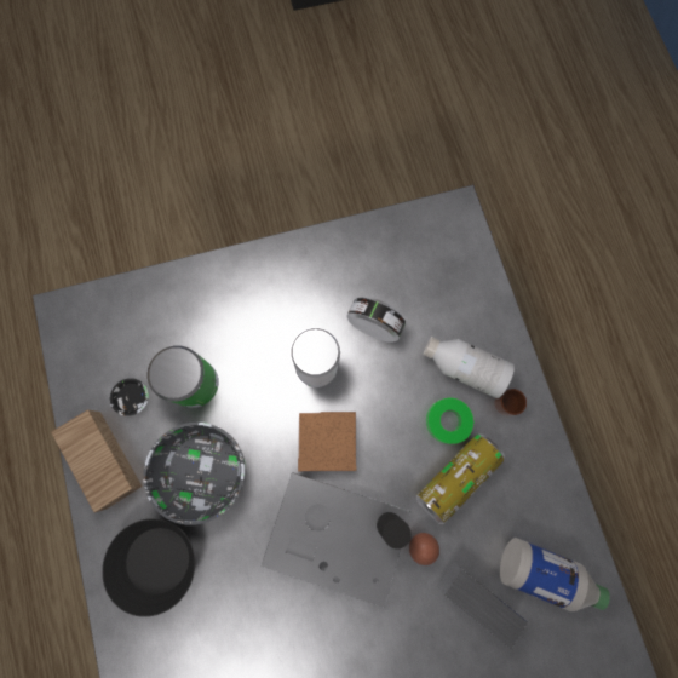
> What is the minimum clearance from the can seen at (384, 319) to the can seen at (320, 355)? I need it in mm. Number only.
48
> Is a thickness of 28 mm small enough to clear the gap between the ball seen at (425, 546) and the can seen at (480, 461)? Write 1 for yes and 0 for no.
0
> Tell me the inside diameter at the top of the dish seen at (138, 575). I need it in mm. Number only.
120
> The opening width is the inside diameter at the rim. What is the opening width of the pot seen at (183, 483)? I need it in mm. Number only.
127
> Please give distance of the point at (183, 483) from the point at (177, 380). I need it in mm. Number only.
174
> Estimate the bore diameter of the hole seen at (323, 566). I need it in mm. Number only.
13
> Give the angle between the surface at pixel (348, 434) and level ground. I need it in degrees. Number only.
0
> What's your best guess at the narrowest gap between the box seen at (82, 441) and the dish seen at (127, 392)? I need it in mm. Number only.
20
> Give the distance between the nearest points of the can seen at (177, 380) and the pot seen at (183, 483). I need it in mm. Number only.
26
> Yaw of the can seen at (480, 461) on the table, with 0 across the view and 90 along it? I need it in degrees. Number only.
43
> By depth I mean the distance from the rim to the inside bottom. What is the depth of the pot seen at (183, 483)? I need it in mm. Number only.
58
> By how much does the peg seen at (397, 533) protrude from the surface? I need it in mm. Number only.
70
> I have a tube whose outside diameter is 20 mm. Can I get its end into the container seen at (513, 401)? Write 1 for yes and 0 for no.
1
